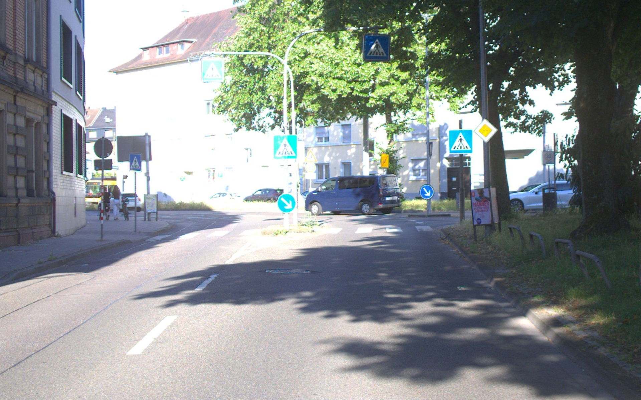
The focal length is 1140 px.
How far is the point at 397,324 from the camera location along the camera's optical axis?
1248cm

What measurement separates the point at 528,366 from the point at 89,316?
18.9 ft

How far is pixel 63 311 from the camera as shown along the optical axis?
1410cm

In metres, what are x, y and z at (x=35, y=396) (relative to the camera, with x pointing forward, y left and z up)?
(8.31, 2.05, -1.45)

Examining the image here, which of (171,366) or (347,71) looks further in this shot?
(347,71)

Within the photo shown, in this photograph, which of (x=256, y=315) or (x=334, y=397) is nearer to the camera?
(x=334, y=397)

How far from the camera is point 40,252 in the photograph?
2604 centimetres

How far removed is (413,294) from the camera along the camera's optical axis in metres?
16.0

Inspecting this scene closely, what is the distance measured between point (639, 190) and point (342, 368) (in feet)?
57.9

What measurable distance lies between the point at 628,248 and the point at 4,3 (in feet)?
57.7

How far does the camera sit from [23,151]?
2998 centimetres

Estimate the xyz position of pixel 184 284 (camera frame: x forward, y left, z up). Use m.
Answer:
(17.09, 2.00, -1.32)

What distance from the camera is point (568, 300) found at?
13.9 meters

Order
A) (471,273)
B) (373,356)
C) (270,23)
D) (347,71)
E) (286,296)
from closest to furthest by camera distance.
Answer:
(373,356) < (286,296) < (471,273) < (347,71) < (270,23)

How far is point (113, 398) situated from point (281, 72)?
59.8 m

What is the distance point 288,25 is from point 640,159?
1665 inches

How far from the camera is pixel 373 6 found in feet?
103

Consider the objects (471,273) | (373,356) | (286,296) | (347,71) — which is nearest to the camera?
(373,356)

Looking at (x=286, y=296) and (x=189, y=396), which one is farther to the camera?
(x=286, y=296)

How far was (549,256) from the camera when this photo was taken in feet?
65.5

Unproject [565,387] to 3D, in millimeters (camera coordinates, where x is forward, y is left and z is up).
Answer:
(8804, -1898, -1466)

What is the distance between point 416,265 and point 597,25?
215 inches

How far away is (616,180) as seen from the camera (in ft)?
69.9
